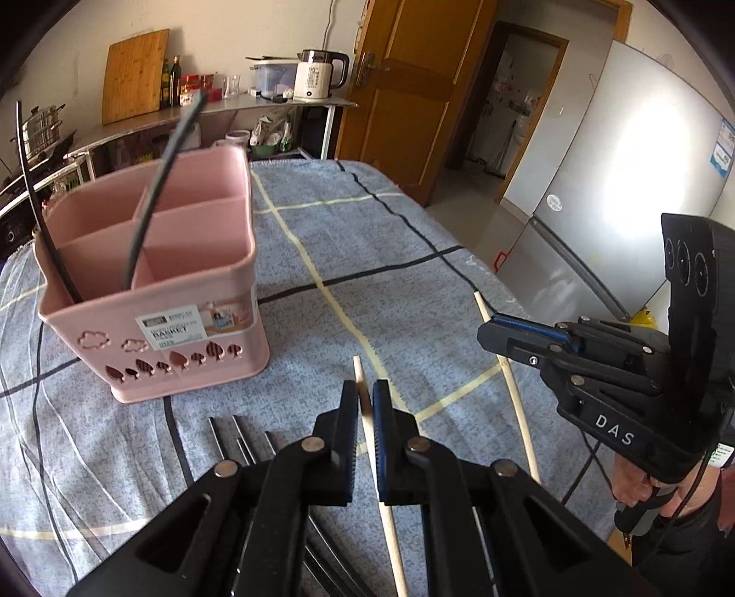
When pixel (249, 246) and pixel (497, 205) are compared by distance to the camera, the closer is pixel (249, 246).
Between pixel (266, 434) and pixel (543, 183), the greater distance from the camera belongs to pixel (543, 183).
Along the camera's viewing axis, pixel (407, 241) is 0.356 m out.
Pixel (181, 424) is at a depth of 0.164 m.
